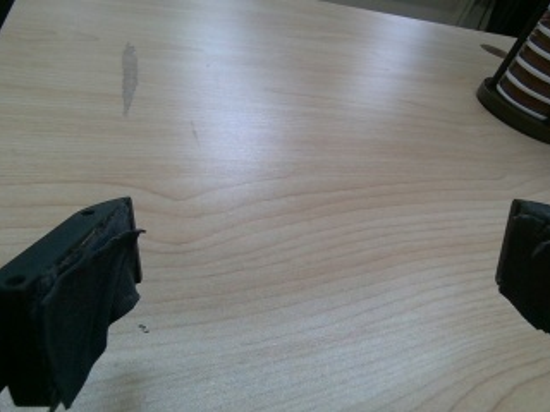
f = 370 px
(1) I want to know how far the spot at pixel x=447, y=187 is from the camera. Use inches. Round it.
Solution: 9
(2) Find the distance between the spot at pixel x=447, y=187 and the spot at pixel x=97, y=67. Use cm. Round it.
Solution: 23
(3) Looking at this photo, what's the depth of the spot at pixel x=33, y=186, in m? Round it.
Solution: 0.15
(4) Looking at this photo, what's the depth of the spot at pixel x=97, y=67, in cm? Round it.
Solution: 23
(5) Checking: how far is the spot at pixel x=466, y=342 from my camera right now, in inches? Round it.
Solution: 6
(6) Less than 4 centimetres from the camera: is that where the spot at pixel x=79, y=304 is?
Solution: No.
